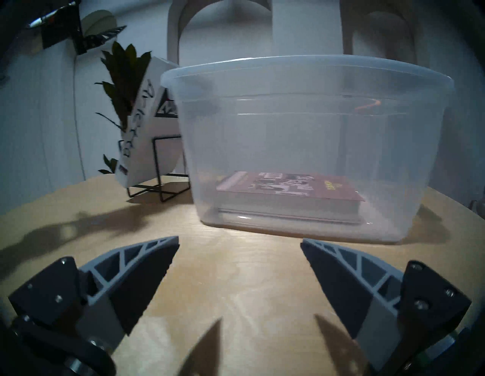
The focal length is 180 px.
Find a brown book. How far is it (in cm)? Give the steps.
Position in the image: (314, 196)
Edges: (216, 188), (363, 200)
Size in pixels = √((363 - 216)² + (200 - 188)²) = 147 px
Real size ≈ 20.8 cm
Distance = focal length × real size / size in pixels = 180 × 20.8 / 147 = 25.5 cm
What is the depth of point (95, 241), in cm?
25.4
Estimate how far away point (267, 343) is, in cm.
12.5
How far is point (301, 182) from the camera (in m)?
0.247
